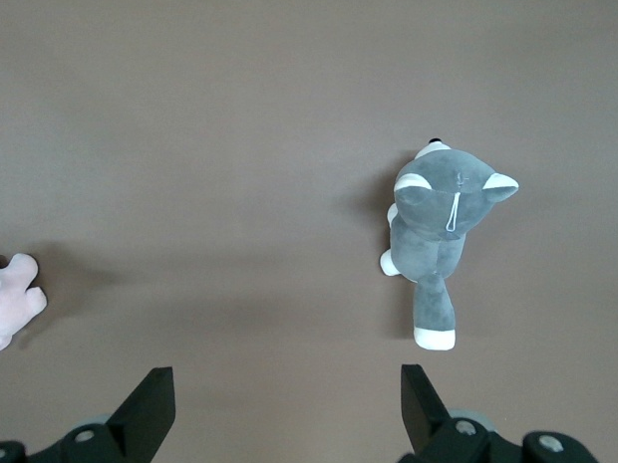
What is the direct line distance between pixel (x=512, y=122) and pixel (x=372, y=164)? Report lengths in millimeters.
223 mm
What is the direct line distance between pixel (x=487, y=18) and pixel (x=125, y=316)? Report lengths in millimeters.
714 mm
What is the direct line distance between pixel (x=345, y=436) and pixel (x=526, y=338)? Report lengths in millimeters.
328 mm
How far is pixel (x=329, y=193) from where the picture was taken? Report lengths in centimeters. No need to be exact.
59 cm
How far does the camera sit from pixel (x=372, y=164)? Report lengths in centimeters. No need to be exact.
58 cm
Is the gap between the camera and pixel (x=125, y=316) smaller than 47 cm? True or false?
false
